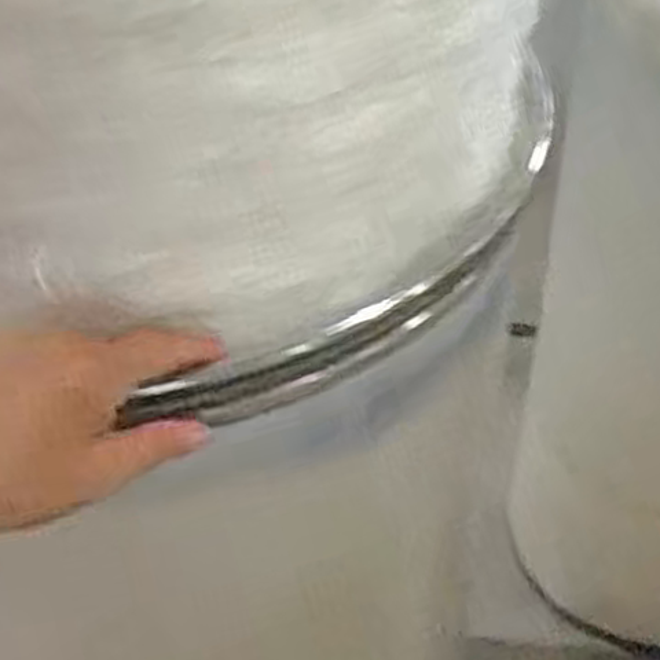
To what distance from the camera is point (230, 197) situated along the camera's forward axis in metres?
0.455

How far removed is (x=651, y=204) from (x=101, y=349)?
3.201 ft

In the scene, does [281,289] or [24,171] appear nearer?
[24,171]

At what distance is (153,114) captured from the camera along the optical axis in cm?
41.9

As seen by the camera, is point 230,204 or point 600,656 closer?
point 230,204

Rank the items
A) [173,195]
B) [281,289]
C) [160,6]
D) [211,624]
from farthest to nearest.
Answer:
[211,624], [281,289], [173,195], [160,6]

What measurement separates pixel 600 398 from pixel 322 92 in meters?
1.103

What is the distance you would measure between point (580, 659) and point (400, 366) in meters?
1.104

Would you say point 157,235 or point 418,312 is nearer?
point 157,235

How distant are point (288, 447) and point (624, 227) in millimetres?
893

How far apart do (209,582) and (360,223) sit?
98.5 centimetres

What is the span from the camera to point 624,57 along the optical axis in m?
1.111

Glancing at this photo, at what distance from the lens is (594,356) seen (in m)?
1.433

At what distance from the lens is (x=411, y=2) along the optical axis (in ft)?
1.479

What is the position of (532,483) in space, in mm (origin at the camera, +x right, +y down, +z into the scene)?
(316, 239, 1525)

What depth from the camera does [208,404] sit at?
48.3cm

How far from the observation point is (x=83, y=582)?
1.402 metres

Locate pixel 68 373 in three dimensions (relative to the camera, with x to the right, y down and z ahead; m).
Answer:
(-0.107, 0.019, 0.435)

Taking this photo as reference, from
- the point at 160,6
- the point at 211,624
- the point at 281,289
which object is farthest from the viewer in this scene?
the point at 211,624

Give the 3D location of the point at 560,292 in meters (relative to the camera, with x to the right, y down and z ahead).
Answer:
(0.332, -0.055, 1.418)

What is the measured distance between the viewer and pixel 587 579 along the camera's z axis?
1.490 metres

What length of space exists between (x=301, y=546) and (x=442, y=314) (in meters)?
0.902

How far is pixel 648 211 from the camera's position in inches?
50.21
